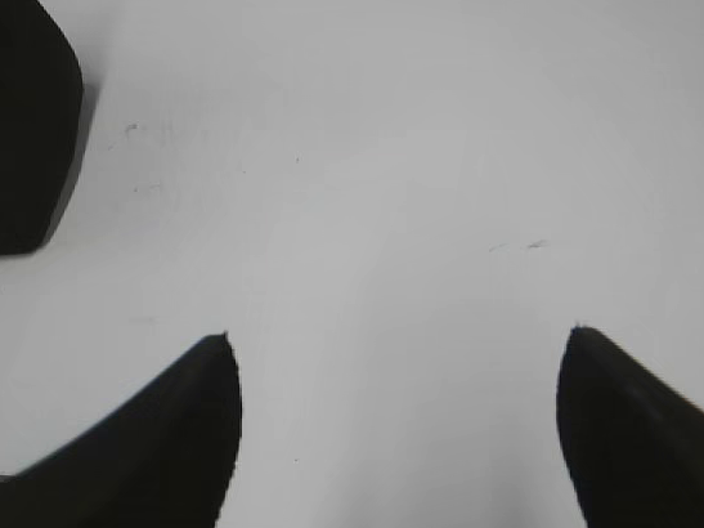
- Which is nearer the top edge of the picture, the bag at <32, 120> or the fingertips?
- The bag at <32, 120> is closer to the top edge than the fingertips.
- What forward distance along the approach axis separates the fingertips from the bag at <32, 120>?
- 0.266 m forward.
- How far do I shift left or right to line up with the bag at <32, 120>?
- 0.205 m left or so.
